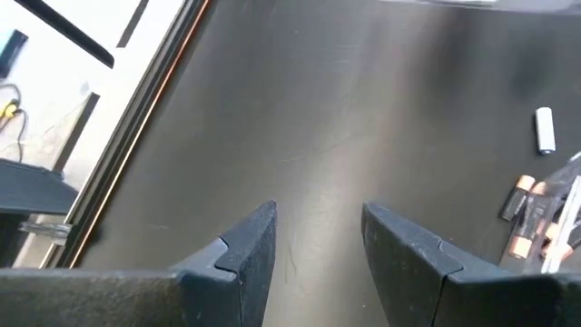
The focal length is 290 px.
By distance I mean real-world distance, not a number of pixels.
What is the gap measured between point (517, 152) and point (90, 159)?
1.767 metres

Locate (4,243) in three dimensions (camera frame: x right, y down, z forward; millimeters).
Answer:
(-1348, 364, 1359)

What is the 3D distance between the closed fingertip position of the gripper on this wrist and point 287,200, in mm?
216

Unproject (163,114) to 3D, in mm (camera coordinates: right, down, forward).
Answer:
(-179, -70, 405)

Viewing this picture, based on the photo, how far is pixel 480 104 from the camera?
29.8cm

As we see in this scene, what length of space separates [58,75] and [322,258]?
7.121 feet

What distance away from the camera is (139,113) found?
40.5cm

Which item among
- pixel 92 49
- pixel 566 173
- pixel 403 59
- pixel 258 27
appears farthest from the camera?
pixel 92 49

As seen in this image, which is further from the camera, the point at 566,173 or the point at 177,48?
the point at 177,48

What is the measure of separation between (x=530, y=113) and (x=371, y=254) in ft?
0.953

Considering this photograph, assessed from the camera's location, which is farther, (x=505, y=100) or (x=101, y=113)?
(x=101, y=113)

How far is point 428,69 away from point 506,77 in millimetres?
75

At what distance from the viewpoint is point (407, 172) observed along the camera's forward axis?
0.979 ft

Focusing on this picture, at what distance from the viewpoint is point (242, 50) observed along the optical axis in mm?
399

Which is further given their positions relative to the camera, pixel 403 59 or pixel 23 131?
pixel 23 131

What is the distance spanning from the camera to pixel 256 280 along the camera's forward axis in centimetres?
7.3

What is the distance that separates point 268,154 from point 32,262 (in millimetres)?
1695

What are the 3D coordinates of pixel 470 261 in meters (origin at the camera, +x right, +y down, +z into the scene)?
(0.038, 0.021, 0.063)

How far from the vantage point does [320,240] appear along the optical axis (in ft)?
0.991

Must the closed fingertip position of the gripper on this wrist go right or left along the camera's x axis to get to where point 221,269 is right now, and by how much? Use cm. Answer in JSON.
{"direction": "left", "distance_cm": 2.5}

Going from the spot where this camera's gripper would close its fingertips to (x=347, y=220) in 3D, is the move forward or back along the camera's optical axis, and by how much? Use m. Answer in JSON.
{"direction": "forward", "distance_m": 0.191}

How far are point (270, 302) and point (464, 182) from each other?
0.226m

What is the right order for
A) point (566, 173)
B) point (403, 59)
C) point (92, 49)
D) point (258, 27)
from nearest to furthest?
point (566, 173) → point (403, 59) → point (258, 27) → point (92, 49)

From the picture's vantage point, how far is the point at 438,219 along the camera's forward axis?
27.9 centimetres

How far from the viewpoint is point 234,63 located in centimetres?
39.7

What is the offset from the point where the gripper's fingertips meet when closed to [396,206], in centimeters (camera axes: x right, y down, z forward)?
(9.3, 2.2, 18.3)

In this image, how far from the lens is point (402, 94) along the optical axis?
32.2cm
